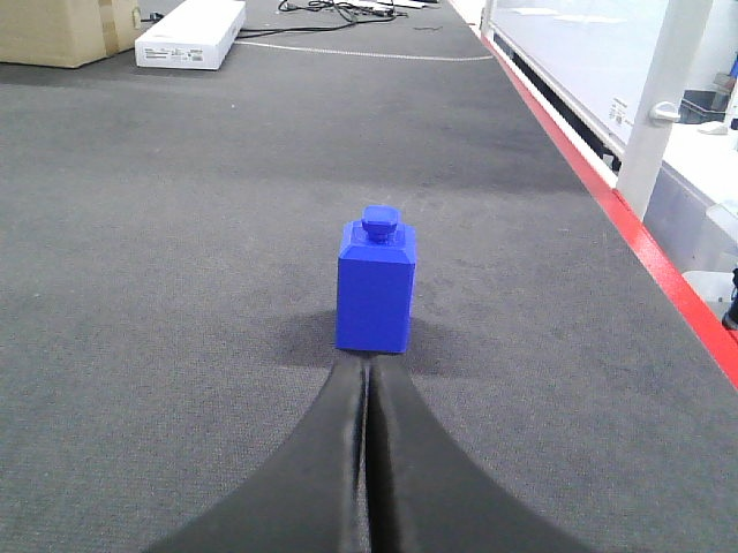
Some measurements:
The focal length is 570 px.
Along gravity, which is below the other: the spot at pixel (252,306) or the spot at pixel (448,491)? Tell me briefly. It's the spot at pixel (252,306).
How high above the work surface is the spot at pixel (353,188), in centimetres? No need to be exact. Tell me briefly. Its height is 0 centimetres.
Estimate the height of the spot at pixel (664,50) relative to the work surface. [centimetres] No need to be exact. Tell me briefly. It's 15 centimetres up.
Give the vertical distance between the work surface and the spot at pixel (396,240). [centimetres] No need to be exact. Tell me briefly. It's 8 centimetres up.
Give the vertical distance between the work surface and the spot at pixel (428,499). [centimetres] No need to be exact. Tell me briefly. Its height is 18 centimetres.
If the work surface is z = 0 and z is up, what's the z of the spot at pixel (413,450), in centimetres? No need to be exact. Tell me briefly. It's 18 centimetres up.
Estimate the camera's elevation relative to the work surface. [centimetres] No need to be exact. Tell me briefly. It's 24 centimetres up.
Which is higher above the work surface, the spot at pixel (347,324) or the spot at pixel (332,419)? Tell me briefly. The spot at pixel (332,419) is higher.
